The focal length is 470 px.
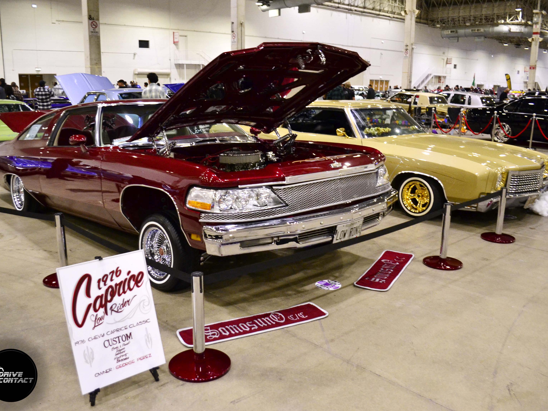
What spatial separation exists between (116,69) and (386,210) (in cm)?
2256

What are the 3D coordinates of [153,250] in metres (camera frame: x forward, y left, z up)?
(3.96, 1.01, -0.37)

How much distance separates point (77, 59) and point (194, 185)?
72.8 ft

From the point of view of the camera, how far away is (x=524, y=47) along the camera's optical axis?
4956cm

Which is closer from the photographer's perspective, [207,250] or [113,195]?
[207,250]

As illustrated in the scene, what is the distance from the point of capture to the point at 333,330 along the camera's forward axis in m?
3.30

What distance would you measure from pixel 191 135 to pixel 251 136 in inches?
27.5

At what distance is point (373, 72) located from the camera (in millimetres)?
34679

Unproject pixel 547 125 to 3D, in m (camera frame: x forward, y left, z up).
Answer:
(12.62, -7.35, 2.14)

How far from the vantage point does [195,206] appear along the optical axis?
330 cm

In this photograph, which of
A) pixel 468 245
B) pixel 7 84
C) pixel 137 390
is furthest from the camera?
pixel 7 84

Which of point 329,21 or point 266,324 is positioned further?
point 329,21

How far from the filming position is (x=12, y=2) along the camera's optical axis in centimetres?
2026

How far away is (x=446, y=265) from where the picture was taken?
4.53 meters

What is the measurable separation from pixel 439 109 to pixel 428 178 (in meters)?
12.8

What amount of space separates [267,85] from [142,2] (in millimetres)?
22396

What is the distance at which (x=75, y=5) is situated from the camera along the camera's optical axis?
21870mm

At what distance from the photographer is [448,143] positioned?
6.41 m

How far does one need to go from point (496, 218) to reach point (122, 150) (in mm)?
4931

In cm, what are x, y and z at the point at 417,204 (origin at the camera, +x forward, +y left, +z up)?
(611, -187, 1)

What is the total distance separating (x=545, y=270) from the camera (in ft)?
14.8

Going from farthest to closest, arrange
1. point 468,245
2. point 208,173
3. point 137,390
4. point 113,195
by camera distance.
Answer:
point 468,245, point 113,195, point 208,173, point 137,390

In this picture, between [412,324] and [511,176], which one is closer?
[412,324]
